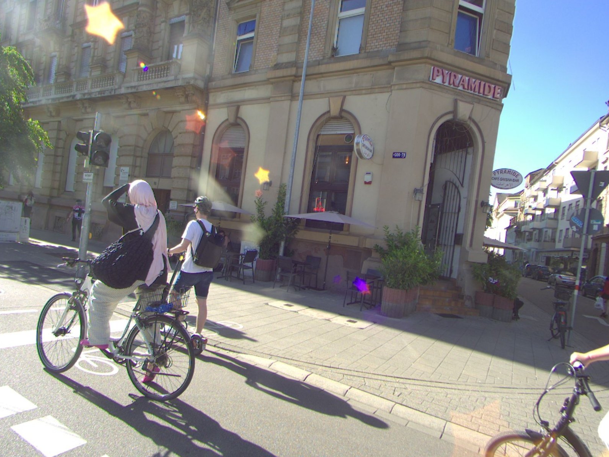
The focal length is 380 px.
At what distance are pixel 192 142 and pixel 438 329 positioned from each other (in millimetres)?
10650

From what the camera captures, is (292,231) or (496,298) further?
(292,231)

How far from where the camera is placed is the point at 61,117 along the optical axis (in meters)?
19.1

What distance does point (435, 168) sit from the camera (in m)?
12.3

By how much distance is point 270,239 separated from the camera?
10996 mm

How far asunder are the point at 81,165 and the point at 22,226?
17.2 ft

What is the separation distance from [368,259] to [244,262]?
3888 millimetres

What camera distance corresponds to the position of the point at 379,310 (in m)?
8.77

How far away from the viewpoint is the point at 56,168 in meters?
19.3

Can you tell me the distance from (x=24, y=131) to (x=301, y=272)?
1259cm

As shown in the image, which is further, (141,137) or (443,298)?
(141,137)

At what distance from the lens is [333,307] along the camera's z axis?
27.7 feet

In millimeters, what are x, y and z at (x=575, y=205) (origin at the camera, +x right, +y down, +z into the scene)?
(30191, -2441, 42628)

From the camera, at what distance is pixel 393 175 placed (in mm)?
10053

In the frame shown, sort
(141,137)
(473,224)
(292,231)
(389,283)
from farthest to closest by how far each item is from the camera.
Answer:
(141,137) > (292,231) > (473,224) > (389,283)

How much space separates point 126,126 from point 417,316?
14316mm

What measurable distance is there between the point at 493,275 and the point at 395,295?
3.77 m

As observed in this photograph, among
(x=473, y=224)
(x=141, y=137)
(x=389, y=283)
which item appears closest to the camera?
(x=389, y=283)

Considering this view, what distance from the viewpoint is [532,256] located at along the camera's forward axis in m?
61.7

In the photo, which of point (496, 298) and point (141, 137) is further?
point (141, 137)

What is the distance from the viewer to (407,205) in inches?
387

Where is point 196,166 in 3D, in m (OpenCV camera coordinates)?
(-4.03, -2.20, 13.98)

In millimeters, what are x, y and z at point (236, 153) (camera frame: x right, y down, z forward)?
(-2423, -2555, 13385)
